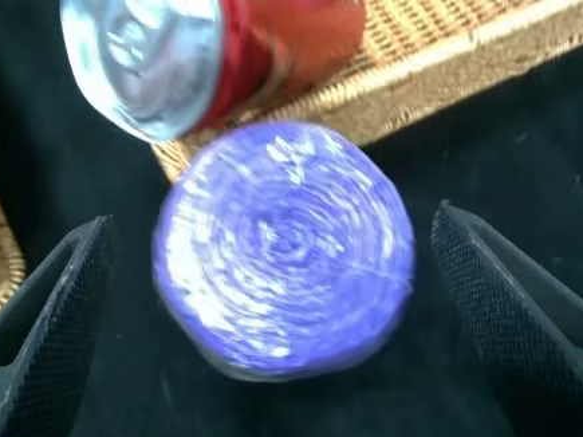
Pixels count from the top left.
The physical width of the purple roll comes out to 0.062 m.
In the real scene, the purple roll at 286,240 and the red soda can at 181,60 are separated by 0.054 m, point to point.
